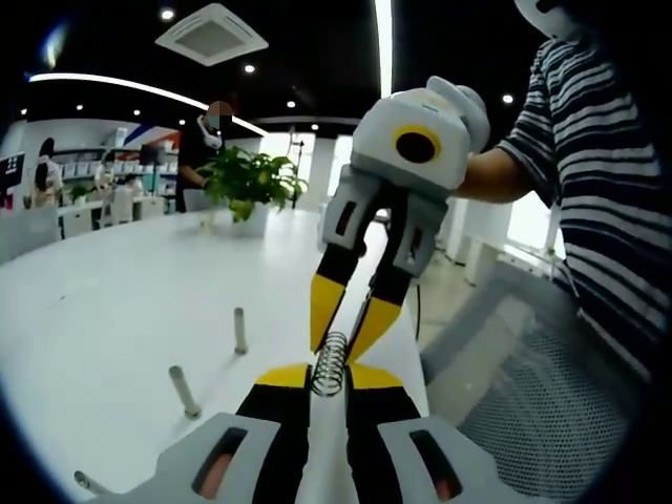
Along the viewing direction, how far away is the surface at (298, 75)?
Approx. 265.3 cm

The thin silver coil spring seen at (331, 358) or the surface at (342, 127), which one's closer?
The thin silver coil spring seen at (331, 358)

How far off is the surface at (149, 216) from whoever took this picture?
Approx. 213.2 cm

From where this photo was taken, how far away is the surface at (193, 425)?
Approx. 12.0 cm

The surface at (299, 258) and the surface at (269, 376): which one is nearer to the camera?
The surface at (269, 376)

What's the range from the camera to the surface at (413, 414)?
Approx. 5.9 cm

